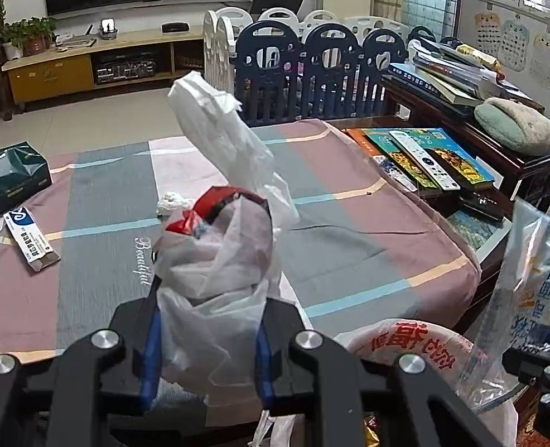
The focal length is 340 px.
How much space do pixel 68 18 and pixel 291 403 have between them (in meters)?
2.898

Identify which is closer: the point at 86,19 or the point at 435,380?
the point at 435,380

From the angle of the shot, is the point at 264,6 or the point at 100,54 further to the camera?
the point at 264,6

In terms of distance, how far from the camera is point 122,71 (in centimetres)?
206.5

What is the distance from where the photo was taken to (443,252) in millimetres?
487

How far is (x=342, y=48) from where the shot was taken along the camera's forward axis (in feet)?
5.600

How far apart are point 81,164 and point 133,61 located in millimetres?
1895

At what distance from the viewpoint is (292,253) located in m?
0.468

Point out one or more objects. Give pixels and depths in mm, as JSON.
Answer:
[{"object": "bunched white plastic bag", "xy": [219, 278], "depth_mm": 95}]

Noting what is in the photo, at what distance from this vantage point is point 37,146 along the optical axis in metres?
1.560

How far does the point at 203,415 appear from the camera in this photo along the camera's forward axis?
1.041 feet

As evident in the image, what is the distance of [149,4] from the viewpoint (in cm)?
213.0

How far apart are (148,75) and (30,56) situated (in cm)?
90.6

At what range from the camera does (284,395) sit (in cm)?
6.8

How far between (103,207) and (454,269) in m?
0.553

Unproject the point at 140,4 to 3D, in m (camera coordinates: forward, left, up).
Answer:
(2.098, 0.972, 1.692)

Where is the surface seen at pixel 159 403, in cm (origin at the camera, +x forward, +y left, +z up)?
(29.0, 10.3, -17.9)

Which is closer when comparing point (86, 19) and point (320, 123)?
point (320, 123)
